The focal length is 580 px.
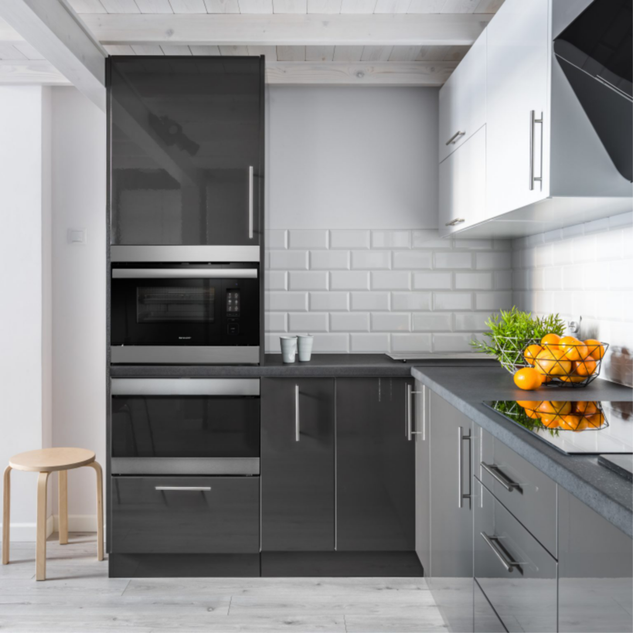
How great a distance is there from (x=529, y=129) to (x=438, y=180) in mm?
1352

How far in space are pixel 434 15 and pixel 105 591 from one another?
2870 millimetres

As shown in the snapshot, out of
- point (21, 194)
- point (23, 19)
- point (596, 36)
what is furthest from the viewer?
point (21, 194)

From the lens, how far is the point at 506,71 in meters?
2.05

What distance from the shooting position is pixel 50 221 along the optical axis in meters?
3.12

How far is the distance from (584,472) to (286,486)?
68.0 inches

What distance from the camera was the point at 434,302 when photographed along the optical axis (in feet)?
10.4

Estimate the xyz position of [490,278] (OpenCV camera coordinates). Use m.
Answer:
(0.94, -0.20, 3.17)

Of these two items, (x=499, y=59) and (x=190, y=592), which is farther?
(x=190, y=592)

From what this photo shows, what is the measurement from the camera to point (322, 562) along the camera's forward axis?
8.68 ft

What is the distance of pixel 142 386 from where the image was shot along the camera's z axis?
2.61 m

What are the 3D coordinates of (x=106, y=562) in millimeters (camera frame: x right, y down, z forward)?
(-995, 1168, 2771)

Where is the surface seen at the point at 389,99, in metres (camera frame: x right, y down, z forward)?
(0.39, -1.17, 3.16)

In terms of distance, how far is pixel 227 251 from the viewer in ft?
8.66

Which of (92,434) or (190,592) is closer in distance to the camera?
(190,592)

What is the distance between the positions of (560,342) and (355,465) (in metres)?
1.06

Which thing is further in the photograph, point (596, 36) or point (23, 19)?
point (23, 19)

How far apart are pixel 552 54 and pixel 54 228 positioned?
2552mm

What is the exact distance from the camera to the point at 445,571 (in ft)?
6.86

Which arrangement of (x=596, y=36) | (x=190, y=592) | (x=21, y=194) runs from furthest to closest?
(x=21, y=194)
(x=190, y=592)
(x=596, y=36)

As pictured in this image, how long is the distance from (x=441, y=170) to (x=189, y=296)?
143 centimetres

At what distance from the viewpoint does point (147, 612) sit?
234 centimetres

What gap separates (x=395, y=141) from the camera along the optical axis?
316 cm
